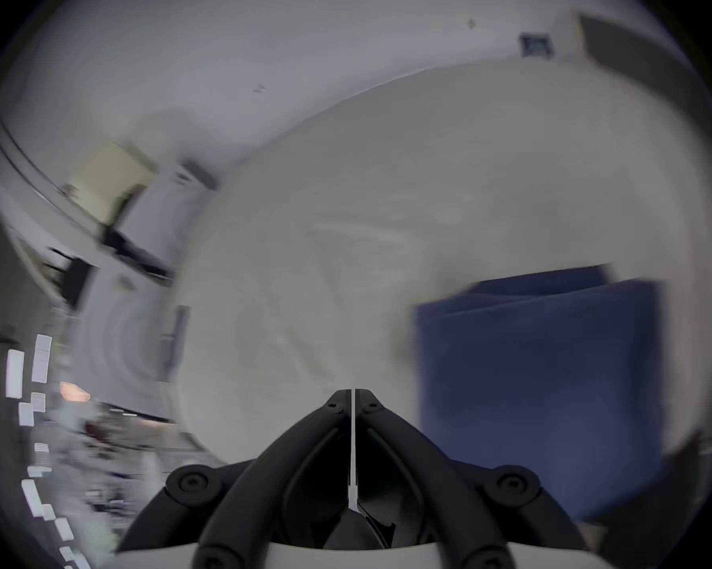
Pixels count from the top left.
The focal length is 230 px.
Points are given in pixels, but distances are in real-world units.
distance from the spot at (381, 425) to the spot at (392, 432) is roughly 0.6 cm
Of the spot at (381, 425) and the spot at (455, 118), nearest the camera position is the spot at (381, 425).
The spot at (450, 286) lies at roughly 19.9 cm from the camera.
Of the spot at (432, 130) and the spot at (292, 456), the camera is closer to the spot at (292, 456).
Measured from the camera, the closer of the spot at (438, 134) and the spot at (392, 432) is the spot at (392, 432).
